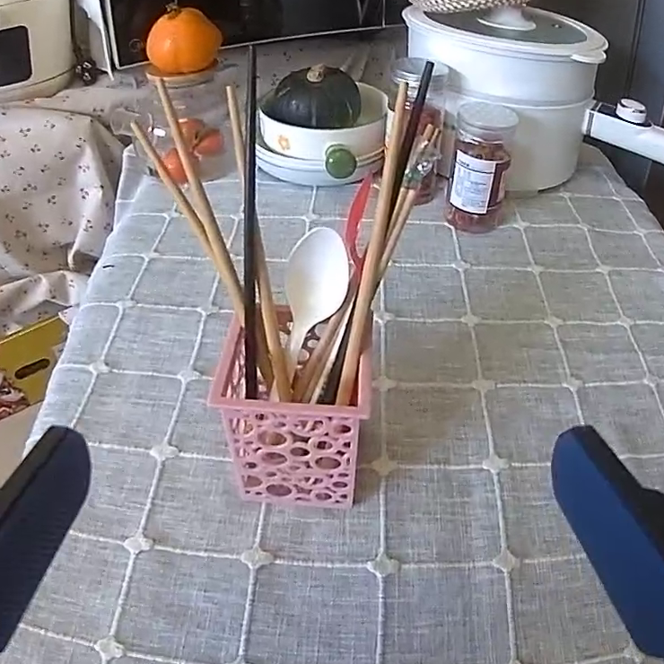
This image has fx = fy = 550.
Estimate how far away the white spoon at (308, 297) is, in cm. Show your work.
Actual span ≈ 3.3 cm
Opposite edges: (286, 297), (345, 297)
Span in pixels = 345 - 286 = 59 px
Depth = focal length * actual span / span in pixels = 550 * 3.3 / 59 = 30.8 cm
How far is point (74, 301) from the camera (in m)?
0.713
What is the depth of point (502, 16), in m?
0.529
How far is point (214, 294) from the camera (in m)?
0.464
